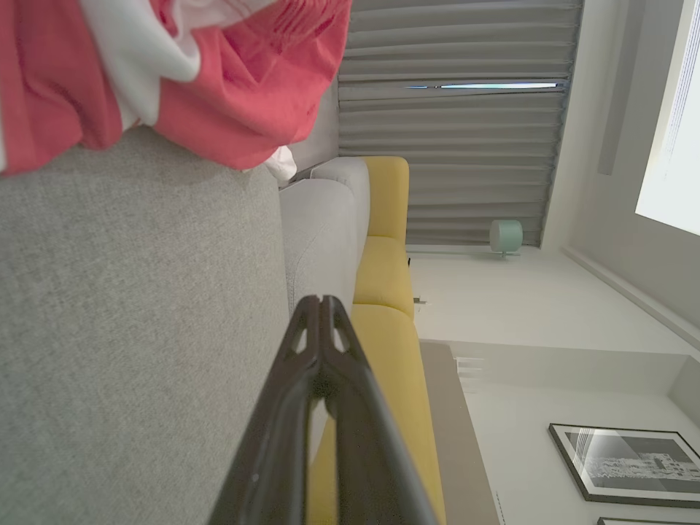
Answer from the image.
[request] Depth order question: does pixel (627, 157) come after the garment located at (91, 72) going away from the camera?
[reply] Yes
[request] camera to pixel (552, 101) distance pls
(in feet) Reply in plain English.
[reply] That's 11.0 feet.
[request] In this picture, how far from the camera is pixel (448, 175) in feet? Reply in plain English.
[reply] The depth is 11.9 feet.
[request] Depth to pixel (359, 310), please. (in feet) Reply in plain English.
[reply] About 5.7 feet.
